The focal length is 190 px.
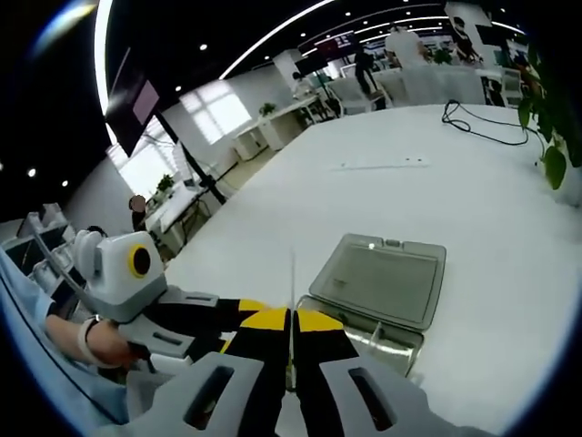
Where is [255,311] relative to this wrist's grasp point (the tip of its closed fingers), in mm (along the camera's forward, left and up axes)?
(27, 35, -15)

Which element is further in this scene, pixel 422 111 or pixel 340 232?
pixel 422 111

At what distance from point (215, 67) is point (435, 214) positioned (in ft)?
18.572

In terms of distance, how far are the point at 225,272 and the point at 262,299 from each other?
0.158 meters

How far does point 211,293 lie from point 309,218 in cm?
28.7

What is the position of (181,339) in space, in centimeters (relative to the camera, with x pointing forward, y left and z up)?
(9.8, 7.5, -7.9)

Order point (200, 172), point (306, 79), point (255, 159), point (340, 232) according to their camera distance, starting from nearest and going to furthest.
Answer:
point (340, 232) → point (200, 172) → point (306, 79) → point (255, 159)

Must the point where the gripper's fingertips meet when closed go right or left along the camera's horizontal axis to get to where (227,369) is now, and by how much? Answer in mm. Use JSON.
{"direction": "left", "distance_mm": 27}

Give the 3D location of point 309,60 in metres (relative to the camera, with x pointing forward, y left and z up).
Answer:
(2.465, -0.308, 2.836)

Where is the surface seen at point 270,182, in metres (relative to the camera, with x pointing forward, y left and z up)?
(0.711, 0.081, 0.152)

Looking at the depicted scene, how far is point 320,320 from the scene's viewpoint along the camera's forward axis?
0.093 m

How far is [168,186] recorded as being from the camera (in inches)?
105.58

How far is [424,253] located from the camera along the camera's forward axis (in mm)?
209

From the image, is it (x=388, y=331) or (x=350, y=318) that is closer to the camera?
(x=388, y=331)

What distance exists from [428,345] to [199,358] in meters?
0.230

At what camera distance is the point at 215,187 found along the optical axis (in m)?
0.944

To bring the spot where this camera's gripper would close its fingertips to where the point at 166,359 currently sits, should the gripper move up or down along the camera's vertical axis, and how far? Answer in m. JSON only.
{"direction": "down", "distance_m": 0.025}

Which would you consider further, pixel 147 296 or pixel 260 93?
pixel 260 93

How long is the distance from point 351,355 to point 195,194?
0.845 m

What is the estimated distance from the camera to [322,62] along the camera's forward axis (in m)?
2.412

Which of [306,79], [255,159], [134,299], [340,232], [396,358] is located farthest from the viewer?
[255,159]

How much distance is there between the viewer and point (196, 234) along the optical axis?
713 millimetres

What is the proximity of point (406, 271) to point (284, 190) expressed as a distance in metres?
0.456

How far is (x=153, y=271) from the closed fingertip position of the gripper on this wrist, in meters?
0.129

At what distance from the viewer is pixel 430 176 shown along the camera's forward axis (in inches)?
12.97

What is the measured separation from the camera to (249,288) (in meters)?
0.358

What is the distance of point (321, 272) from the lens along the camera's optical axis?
264 millimetres
